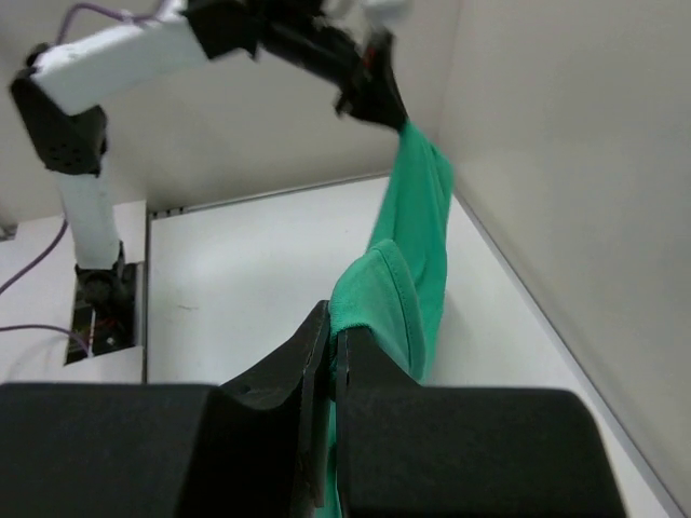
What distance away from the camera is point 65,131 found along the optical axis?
1.592ft

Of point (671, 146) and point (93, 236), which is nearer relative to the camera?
point (671, 146)

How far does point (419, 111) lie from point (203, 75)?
1.635 feet

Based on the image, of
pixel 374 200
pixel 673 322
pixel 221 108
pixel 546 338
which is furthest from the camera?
pixel 374 200

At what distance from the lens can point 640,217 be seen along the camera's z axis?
1.862ft

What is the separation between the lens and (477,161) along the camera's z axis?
0.942 m

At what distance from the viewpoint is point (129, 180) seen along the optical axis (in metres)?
0.938

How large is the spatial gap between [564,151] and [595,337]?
0.313 m

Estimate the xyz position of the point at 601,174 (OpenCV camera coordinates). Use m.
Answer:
(0.361, -0.120, 0.615)

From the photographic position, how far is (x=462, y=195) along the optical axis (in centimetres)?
103.8

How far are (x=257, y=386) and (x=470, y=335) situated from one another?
755mm

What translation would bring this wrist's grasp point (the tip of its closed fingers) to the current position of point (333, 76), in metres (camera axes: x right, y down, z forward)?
(-0.020, -0.228, 0.340)

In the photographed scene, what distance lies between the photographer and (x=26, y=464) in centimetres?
3.0

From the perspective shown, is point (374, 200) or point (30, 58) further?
point (374, 200)

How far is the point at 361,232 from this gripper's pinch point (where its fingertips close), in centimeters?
79.9

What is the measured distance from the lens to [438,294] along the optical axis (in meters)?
0.574

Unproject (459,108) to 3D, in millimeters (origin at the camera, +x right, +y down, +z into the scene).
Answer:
(238, -337, 965)

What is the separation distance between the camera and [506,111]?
0.797m

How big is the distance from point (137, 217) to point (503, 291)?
813mm

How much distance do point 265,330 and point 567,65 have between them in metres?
0.659

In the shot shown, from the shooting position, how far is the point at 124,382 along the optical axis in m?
0.700

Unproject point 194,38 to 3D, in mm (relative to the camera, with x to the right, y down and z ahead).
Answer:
(-168, -228, 440)

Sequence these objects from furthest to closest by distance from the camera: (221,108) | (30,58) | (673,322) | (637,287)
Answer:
1. (221,108)
2. (637,287)
3. (673,322)
4. (30,58)

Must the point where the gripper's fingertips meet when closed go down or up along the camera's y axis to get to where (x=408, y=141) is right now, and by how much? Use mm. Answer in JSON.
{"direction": "up", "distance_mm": 165}

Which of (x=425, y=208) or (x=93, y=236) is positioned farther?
(x=93, y=236)

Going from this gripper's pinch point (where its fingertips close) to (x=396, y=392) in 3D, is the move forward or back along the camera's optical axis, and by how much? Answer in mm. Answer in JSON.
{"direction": "back", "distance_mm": 115}

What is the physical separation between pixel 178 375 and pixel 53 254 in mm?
428
